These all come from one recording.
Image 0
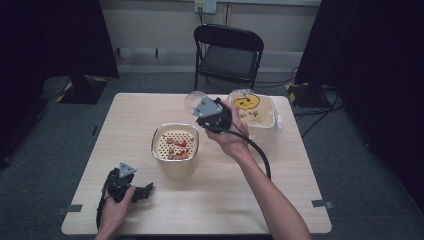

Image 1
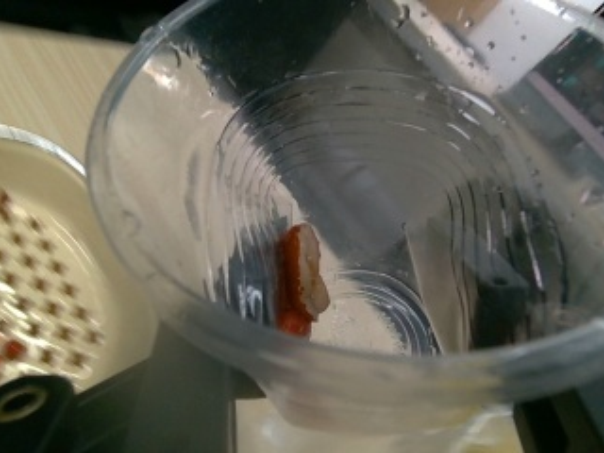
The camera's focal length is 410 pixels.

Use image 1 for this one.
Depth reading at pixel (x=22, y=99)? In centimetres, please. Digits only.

37.2

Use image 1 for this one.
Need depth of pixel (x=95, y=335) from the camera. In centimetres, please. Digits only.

18.6

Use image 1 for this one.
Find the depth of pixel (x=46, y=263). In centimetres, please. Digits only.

19.2

